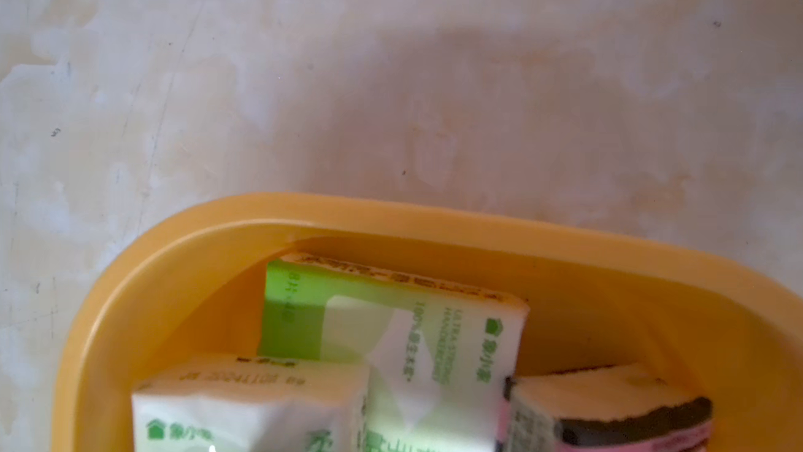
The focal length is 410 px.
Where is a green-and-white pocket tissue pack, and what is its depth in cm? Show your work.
Pixel: (434, 335)
Edges: (260, 343), (502, 395)
Apparent size = sqrt((502 - 260)^2 + (395 - 343)^2) = 248 px
Actual size: about 6.5 cm
Depth = focal length * actual size / apparent size = 410 * 6.5 / 248 = 10.7 cm
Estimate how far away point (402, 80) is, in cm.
14.1
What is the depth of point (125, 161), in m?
0.15
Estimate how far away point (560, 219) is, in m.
0.14
